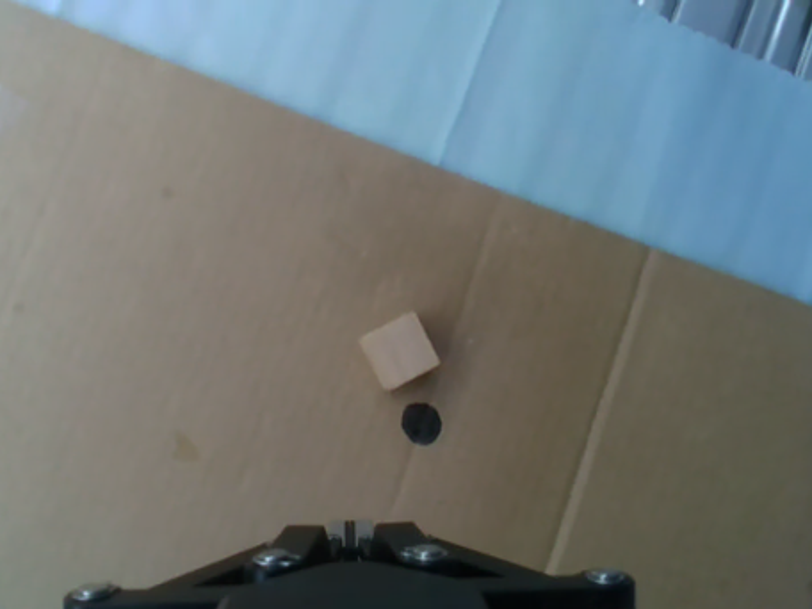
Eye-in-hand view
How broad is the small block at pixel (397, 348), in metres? 0.030 metres.
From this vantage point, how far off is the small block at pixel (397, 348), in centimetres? 38.9 centimetres.
